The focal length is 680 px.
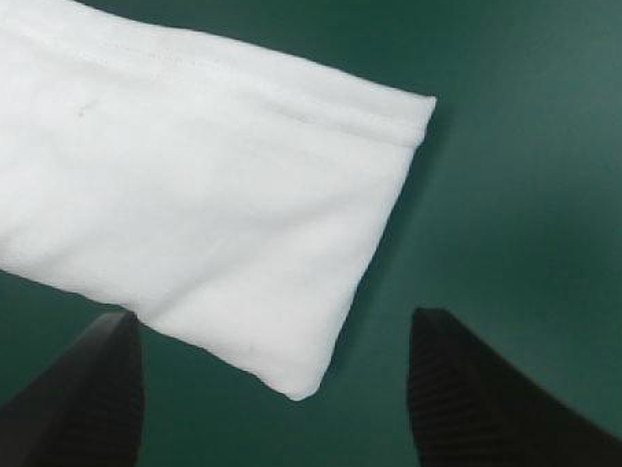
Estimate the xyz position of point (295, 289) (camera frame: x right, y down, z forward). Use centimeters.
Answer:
(-0.6, 2.3, 27.8)

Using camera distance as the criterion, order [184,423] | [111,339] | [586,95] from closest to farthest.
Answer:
[111,339] < [586,95] < [184,423]

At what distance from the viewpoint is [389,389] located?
0.891 ft

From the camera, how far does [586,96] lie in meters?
0.243

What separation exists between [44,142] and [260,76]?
11.3cm

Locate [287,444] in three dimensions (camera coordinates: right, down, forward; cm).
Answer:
(-1.0, 8.7, 28.9)

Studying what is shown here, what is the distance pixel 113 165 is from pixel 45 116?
0.148 feet

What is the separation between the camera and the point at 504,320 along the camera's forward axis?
25.6 cm

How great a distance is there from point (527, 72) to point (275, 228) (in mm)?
113

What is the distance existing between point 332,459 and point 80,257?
0.463 feet

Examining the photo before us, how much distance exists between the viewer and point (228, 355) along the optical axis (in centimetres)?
29.0

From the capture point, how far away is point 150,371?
310 millimetres

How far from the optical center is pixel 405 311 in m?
0.268

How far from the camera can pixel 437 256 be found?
10.34 inches

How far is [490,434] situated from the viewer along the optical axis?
87mm

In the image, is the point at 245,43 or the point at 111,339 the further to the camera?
the point at 245,43

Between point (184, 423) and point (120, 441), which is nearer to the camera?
point (120, 441)

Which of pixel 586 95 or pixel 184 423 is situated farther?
pixel 184 423

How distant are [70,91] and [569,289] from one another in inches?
8.88

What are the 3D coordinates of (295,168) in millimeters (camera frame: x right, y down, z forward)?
(-6, -27, 276)

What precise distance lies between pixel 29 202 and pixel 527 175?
0.220m

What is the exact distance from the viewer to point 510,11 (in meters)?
0.250

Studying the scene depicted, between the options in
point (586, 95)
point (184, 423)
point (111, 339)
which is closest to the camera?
point (111, 339)
